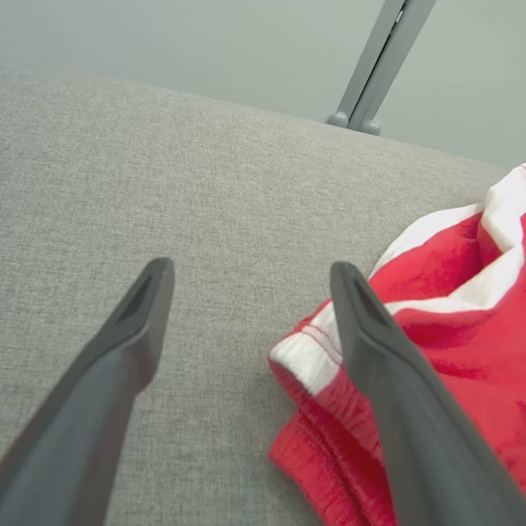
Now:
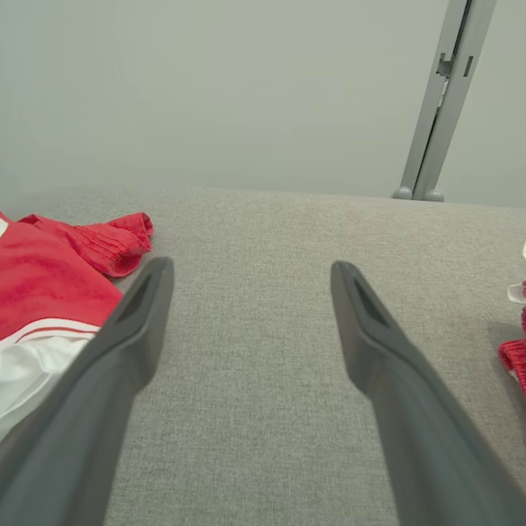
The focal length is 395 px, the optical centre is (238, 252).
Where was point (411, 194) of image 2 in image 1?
[347, 121]
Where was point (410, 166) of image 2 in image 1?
[352, 87]
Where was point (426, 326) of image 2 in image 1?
hidden
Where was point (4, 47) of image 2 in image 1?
out of view
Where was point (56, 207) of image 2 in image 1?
out of view
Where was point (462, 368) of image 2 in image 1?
hidden
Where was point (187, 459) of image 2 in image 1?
out of view
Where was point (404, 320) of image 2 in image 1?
hidden
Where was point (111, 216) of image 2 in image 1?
out of view
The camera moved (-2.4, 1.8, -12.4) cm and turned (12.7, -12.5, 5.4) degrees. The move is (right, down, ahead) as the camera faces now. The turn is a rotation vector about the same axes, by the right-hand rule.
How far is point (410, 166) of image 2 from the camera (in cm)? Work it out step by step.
Match in image 1: (352, 87)
Lens distortion: small
Without the rotation = (352, 87) rotated by (-12.7, 12.5, -5.4) degrees = (428, 159)
Disparity in x = 428 − 410 = 18 px
Pixels from centre = 428 − 238 = 190 px
Depth = (focal length × move right − pixels from centre × move ahead) ÷ disparity = (395 × (-2.4) − 190 × (-12.4)) ÷ 18 = (-948 − (-2356)) ÷ 18 = 1408 ÷ 18 = 78.2 cm
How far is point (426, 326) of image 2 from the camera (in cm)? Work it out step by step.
Match in image 1: hidden, so can't triangulate
Depth by eye ≈ 28.4 cm
